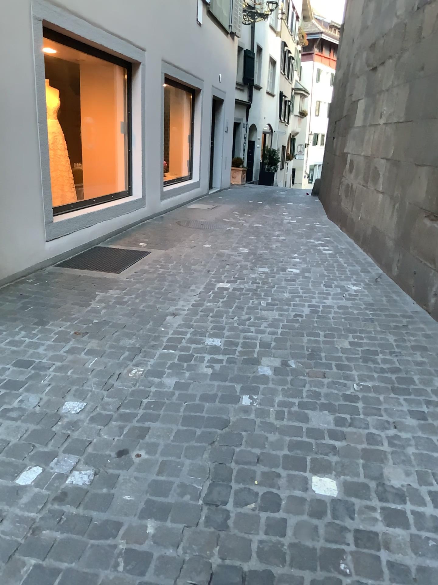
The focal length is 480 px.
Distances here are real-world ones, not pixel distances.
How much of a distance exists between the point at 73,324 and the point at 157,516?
5.89 feet

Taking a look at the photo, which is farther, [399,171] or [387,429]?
[399,171]

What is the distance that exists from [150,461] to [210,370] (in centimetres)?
81

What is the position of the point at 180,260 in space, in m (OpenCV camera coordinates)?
(-0.38, -0.26, 4.91)

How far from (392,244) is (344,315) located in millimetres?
1387

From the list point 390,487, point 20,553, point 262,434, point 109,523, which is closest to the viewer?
point 20,553

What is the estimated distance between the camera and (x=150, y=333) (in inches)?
123

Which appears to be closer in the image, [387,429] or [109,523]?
[109,523]

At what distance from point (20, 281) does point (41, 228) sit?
19.2 inches

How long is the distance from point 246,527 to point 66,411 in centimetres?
103

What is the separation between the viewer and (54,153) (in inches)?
171

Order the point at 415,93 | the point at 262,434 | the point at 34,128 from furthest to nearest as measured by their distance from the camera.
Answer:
1. the point at 415,93
2. the point at 34,128
3. the point at 262,434

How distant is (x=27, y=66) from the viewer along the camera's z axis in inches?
149

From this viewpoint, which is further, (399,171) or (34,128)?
(399,171)

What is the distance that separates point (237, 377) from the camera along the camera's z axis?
258cm

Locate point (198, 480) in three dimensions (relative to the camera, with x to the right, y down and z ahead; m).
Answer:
(-0.07, 0.72, 1.81)

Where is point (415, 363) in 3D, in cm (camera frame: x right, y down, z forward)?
(111, 43, 272)

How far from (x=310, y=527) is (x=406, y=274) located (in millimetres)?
2941

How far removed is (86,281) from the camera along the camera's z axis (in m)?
4.09

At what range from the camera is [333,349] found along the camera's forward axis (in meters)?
2.90

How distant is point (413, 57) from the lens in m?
4.38

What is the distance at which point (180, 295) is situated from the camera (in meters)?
3.87

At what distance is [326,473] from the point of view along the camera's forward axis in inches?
72.4
